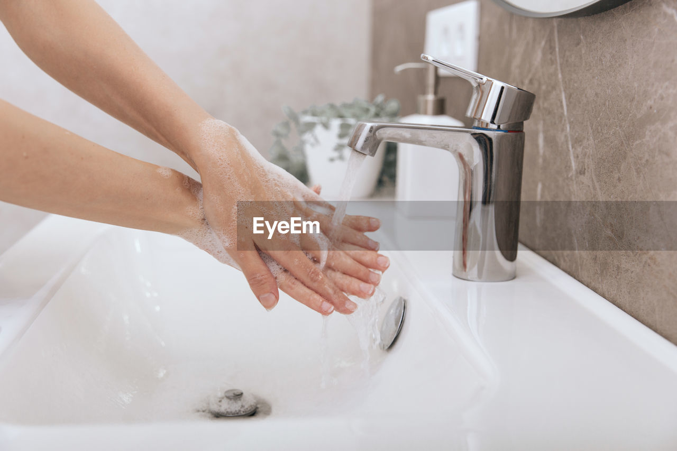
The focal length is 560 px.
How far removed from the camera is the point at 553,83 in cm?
57

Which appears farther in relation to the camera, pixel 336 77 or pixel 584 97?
pixel 336 77

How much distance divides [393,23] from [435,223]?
716mm

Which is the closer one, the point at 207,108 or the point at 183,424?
the point at 183,424

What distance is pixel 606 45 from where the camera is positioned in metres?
0.47

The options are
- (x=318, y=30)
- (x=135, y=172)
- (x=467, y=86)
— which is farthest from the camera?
(x=318, y=30)

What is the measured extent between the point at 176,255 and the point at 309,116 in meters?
0.35

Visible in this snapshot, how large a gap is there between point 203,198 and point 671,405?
413 millimetres

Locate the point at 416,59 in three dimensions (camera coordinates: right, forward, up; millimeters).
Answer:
(158, 1132, 337)

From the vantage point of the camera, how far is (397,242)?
697mm

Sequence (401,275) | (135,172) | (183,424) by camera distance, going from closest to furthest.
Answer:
(183,424), (135,172), (401,275)

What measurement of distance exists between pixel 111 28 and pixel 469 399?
50 centimetres

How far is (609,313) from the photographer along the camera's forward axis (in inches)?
18.1

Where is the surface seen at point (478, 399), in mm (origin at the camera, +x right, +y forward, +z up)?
(89, 356, -112)

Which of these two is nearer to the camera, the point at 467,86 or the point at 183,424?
the point at 183,424

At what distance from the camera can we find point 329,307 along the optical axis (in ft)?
1.67

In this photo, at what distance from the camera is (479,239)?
1.74ft

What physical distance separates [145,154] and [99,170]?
1.26 meters

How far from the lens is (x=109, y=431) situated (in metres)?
0.31

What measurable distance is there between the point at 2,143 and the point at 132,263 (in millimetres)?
341

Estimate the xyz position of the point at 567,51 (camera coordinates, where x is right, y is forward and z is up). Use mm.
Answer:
(222, 542, 169)

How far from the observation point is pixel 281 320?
0.66 m

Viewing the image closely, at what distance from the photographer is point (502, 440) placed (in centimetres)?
33
